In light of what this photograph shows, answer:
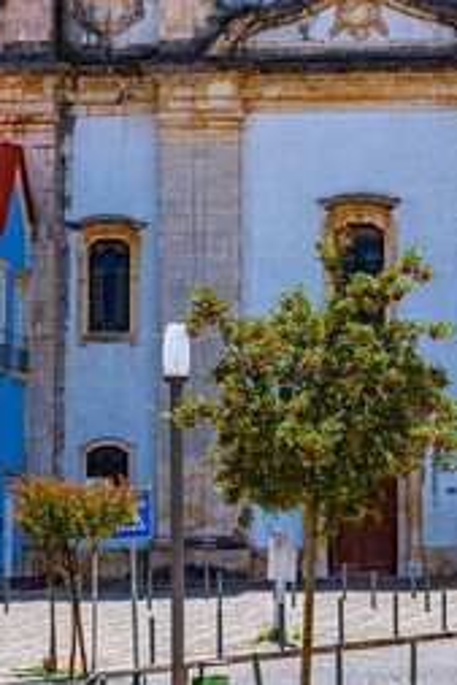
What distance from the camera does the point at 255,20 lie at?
45.7 metres

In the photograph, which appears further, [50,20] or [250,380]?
[50,20]

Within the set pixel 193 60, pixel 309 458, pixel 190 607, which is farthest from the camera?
pixel 193 60

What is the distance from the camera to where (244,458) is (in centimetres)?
1551

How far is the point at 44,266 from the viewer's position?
45.9m

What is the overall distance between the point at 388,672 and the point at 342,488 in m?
12.1

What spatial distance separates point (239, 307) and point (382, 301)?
95.5 feet

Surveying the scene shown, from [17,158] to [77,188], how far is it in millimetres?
2066

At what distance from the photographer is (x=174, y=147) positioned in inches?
1803

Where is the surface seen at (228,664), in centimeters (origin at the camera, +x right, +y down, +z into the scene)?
(1, 415, 2823)

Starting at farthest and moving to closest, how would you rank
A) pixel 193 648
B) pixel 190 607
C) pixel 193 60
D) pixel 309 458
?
pixel 193 60 → pixel 190 607 → pixel 193 648 → pixel 309 458

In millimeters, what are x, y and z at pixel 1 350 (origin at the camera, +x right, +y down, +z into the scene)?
(-4592, 152, 43794)

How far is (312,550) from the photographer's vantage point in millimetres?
15341

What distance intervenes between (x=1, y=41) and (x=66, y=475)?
951cm

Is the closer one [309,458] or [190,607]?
[309,458]

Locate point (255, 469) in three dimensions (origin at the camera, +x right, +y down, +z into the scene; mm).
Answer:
(196, 907, 15499)

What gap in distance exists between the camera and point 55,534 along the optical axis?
1063 inches

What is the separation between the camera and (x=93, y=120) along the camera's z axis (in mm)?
46500

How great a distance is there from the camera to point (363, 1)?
45.9 metres

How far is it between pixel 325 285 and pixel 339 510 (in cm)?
2842

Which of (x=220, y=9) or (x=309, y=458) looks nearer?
(x=309, y=458)

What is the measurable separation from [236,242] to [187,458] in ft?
15.5

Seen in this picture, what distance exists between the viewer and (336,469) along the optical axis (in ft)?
50.1
